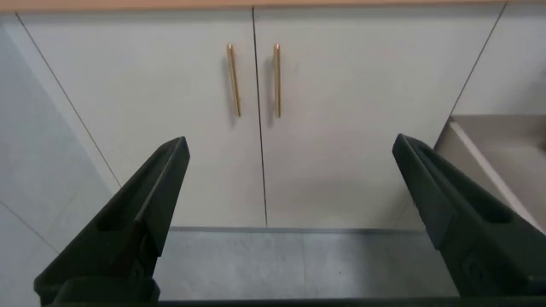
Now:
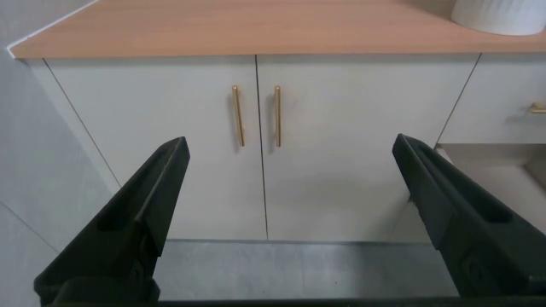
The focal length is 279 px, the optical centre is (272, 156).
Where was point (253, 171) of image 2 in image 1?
[251, 148]
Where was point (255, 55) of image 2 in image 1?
[252, 7]
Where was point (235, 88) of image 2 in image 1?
[230, 47]
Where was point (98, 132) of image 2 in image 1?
[82, 102]
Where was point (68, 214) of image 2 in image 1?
[49, 192]
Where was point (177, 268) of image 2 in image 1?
[171, 258]
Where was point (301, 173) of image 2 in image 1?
[303, 150]
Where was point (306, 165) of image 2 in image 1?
[308, 140]
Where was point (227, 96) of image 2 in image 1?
[222, 58]
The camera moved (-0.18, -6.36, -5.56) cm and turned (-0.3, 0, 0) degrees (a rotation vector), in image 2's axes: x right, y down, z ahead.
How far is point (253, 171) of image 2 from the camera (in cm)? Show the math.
Match in image 1: (251, 148)
Lens distortion: small
With the camera's turn undone = (251, 148) rotated by (0.3, 0, 0) degrees = (251, 147)
Parallax in y = 147 - 171 = -24 px
Pixels from centre = 147 - 156 = -9 px
Depth = (focal length × move down - pixels from centre × move ahead) / parallax = (279 × (-6.36) - (-9) × (-5.56)) / (-24) = (-1774.44 - 50.04) / (-24) = -1824.48 / (-24) = 76.0 cm
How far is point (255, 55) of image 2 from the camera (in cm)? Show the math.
Match in image 1: (252, 7)
Lens distortion: small
With the camera's turn undone = (252, 7) rotated by (0.3, 0, 0) degrees = (252, 5)
Parallax in y = 5 - 55 = -50 px
Pixels from centre = 5 - 156 = -151 px
Depth = (focal length × move down - pixels from centre × move ahead) / parallax = (279 × (-6.36) - (-151) × (-5.56)) / (-50) = (-1774.44 - 839.56) / (-50) = -2614 / (-50) = 52.3 cm
